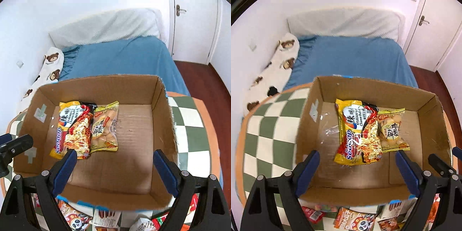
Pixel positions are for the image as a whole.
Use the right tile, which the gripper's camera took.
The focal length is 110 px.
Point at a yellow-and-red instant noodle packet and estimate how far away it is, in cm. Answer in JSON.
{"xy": [358, 131], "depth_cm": 25.1}
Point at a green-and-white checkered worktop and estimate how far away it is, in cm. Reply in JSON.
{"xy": [267, 128], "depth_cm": 25.8}
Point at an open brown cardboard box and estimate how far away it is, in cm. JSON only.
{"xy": [370, 89], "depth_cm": 25.8}
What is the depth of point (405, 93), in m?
0.261
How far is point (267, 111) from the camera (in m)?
0.287
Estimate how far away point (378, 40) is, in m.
1.047
